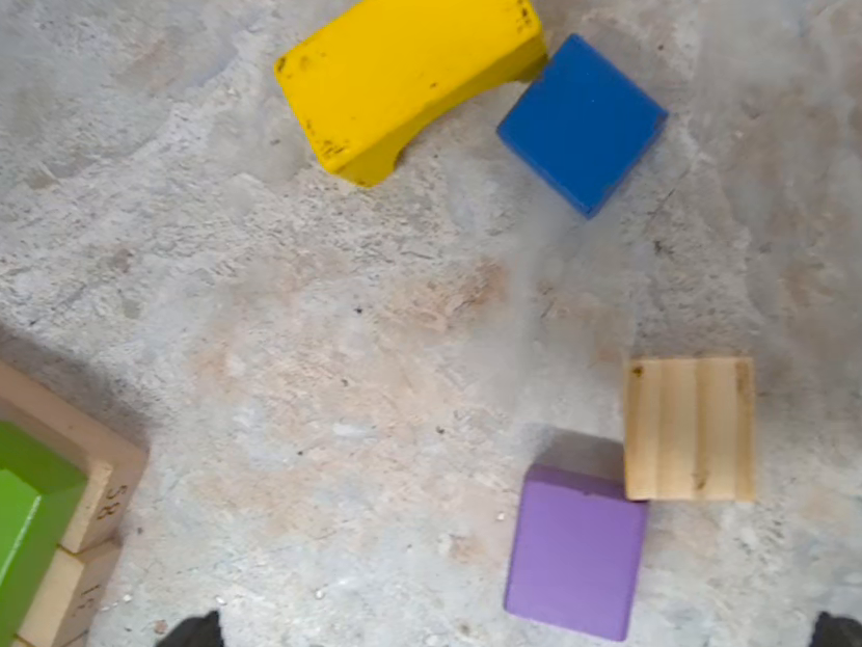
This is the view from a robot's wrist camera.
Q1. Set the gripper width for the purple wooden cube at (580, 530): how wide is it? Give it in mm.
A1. Maybe 29 millimetres.

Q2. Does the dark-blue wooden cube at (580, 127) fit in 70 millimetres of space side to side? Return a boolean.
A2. true

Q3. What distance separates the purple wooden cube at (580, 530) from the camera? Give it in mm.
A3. It's about 162 millimetres away.

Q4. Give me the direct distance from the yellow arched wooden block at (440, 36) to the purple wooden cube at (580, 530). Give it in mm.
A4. About 111 millimetres apart.

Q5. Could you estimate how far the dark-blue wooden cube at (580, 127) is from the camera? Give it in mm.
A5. Somewhere near 165 millimetres.

